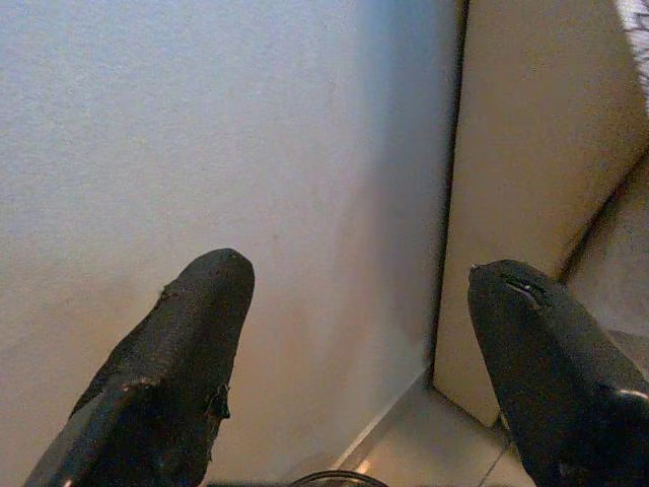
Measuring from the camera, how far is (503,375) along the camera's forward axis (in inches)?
3.31

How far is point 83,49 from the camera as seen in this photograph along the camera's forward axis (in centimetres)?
18.6

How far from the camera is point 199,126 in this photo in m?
0.24

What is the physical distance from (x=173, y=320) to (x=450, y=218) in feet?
1.61

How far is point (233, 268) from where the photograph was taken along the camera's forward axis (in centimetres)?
9.3

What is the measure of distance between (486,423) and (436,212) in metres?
0.51

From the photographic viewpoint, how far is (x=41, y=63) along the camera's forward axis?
178 mm

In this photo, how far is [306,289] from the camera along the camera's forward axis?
0.40m

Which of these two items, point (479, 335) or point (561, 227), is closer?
point (479, 335)

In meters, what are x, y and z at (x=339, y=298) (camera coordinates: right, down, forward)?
(0.014, 0.059, 0.451)

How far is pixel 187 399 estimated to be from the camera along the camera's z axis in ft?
0.22

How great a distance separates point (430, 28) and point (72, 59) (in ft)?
0.91

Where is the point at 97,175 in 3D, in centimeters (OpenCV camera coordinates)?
(-11.7, -3.5, 21.4)

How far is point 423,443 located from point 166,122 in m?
0.78

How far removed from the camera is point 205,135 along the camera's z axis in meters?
0.25

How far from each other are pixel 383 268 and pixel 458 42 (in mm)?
246

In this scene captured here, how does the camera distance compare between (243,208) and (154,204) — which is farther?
(243,208)

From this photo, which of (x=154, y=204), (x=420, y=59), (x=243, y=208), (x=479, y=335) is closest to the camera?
(x=479, y=335)

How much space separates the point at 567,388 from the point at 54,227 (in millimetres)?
230

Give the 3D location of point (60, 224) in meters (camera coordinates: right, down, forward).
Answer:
(-0.135, -0.010, 0.212)

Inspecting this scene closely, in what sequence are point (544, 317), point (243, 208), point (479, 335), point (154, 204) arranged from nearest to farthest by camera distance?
1. point (544, 317)
2. point (479, 335)
3. point (154, 204)
4. point (243, 208)

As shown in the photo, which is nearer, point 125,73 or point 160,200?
point 125,73

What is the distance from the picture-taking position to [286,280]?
0.37m
